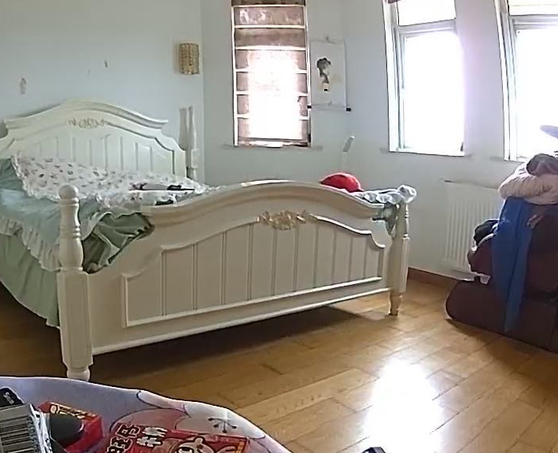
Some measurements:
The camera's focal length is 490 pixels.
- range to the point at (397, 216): 255.8 centimeters
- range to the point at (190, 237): 167.6 centimeters
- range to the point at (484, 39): 303.4 centimeters
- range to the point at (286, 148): 408.7 centimeters
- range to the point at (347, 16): 390.4 centimeters
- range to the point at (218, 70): 403.0 centimeters
